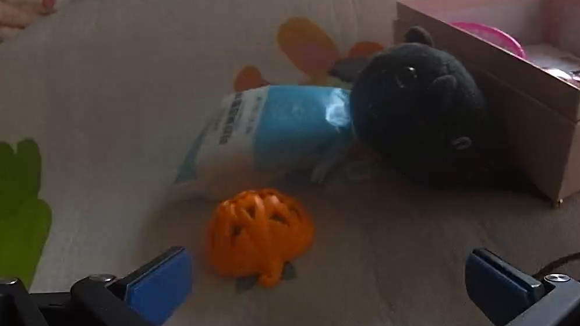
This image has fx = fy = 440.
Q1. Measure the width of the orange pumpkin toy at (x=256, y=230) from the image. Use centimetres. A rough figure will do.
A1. 5 cm

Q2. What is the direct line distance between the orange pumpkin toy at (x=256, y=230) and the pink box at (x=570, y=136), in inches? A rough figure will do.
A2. 7 in

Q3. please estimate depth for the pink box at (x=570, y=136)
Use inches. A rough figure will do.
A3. 8 in

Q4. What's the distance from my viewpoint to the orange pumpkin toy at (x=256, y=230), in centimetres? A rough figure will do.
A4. 21 cm

